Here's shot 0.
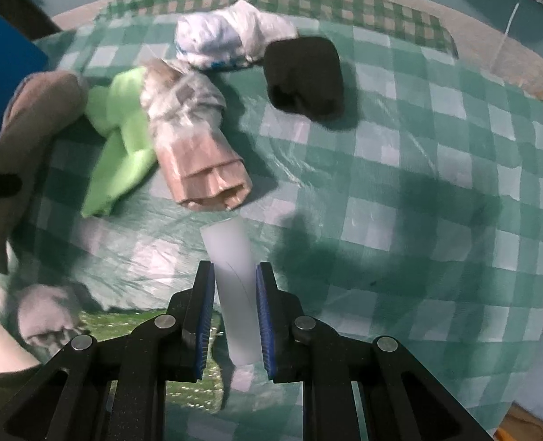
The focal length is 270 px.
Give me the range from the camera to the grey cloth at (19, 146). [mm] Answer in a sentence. Along the camera's viewing axis, the grey cloth at (19, 146) is 145 mm out.
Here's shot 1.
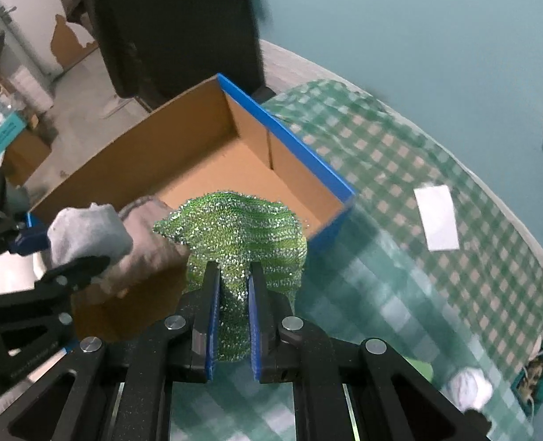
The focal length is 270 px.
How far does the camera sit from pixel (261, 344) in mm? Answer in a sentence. The photo places pixel (261, 344) at a depth of 70 mm.
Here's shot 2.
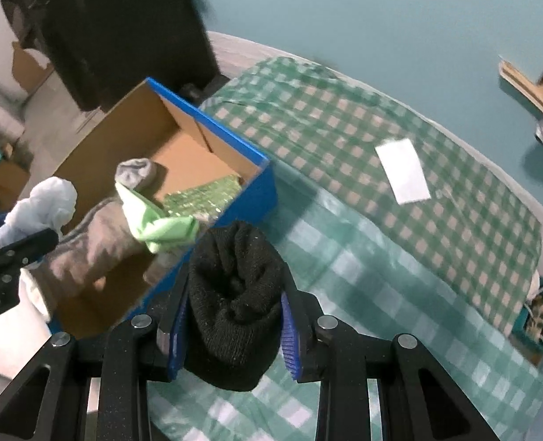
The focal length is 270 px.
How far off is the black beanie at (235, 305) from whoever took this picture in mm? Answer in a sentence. The black beanie at (235, 305) is at a depth of 91 mm.
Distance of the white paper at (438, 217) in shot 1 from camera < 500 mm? No
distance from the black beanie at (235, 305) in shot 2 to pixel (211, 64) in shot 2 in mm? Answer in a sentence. The Euclidean distance from the black beanie at (235, 305) in shot 2 to pixel (211, 64) in shot 2 measures 1214 mm.
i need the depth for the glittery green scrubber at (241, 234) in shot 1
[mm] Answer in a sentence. The glittery green scrubber at (241, 234) in shot 1 sits 115 mm from the camera.
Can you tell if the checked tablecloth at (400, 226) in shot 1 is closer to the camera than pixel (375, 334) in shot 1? No
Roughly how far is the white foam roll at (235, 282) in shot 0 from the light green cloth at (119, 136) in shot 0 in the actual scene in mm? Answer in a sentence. The distance separating the white foam roll at (235, 282) in shot 0 and the light green cloth at (119, 136) in shot 0 is roughly 149 mm.
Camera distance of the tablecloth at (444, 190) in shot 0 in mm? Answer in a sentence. The photo places the tablecloth at (444, 190) in shot 0 at a depth of 172 mm.
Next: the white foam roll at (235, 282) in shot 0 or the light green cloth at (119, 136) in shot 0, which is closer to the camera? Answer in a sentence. Of the light green cloth at (119, 136) in shot 0 and the white foam roll at (235, 282) in shot 0, the one nearer the lens is the white foam roll.
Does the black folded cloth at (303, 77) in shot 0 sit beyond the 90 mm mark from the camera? Yes
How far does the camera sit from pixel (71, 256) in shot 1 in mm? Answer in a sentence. Measured from the camera, pixel (71, 256) in shot 1 is 137 mm away.
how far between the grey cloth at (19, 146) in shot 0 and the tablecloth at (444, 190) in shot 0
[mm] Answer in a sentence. In the real scene, the grey cloth at (19, 146) in shot 0 and the tablecloth at (444, 190) in shot 0 are separated by 336 mm, point to point.
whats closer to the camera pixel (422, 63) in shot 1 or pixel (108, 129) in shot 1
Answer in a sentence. Of pixel (422, 63) in shot 1 and pixel (108, 129) in shot 1, the shallower in depth is pixel (422, 63) in shot 1.
